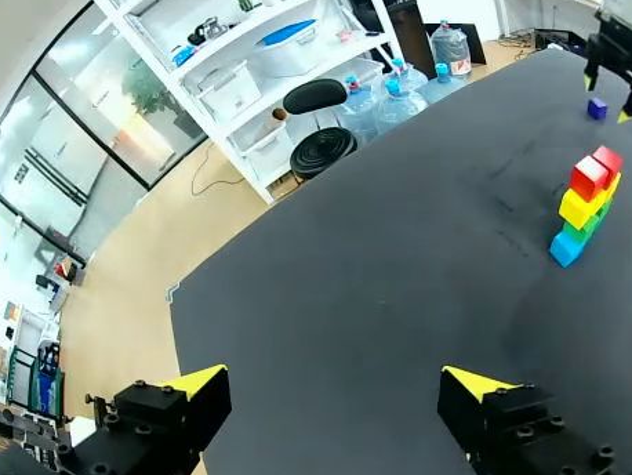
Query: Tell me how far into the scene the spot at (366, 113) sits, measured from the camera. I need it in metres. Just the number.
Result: 1.32
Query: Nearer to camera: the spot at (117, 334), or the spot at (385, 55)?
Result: spot at (385, 55)
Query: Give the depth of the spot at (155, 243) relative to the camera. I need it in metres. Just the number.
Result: 2.23
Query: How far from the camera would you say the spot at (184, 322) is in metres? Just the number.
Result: 0.45
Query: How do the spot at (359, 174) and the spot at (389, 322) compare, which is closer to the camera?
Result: spot at (389, 322)
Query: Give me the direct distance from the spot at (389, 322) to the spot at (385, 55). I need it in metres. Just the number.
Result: 1.81
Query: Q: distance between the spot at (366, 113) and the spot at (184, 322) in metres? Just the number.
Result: 1.24
